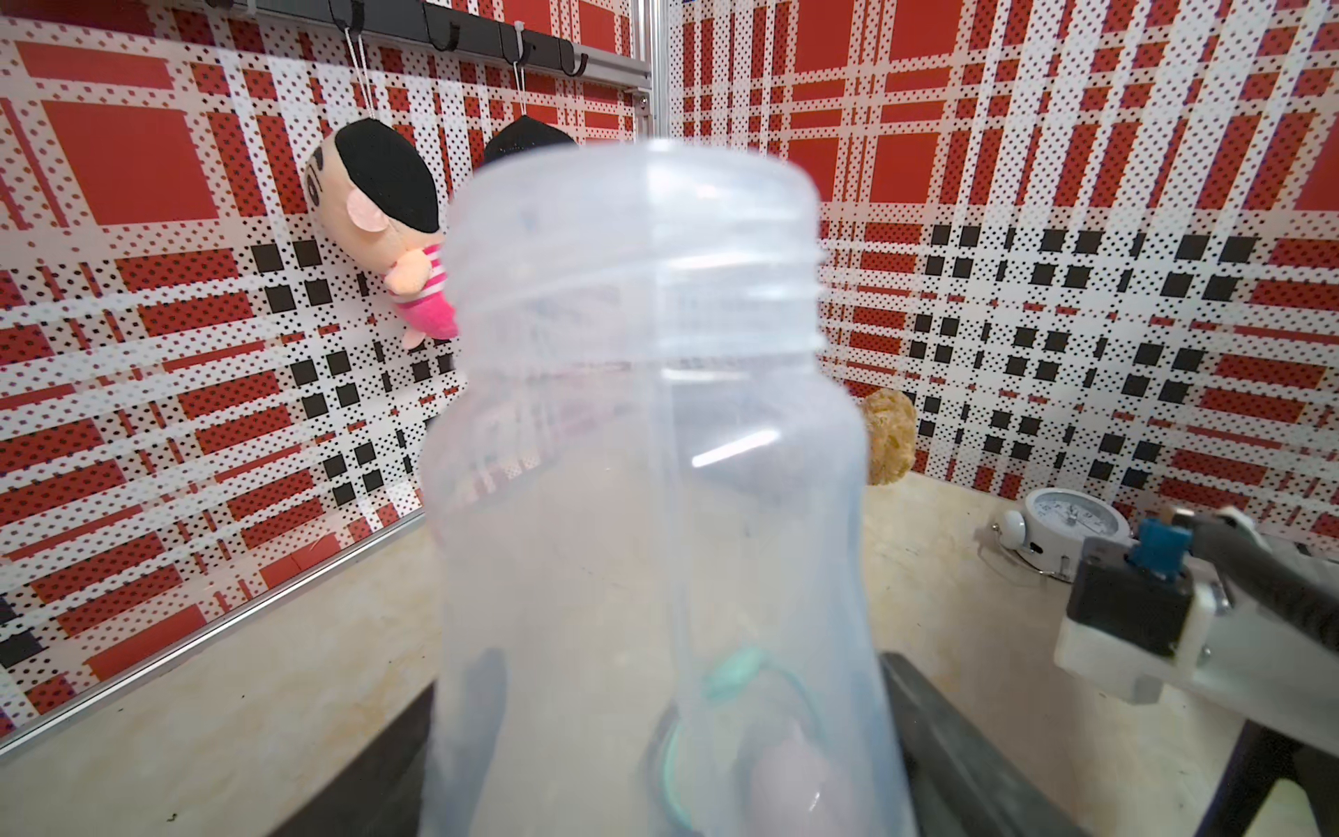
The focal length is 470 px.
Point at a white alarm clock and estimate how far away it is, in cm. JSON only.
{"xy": [1043, 530], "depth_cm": 44.1}
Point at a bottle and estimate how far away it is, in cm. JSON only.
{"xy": [718, 536], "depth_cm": 6.6}
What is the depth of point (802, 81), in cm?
60.3
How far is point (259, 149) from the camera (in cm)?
38.7
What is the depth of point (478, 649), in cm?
6.5
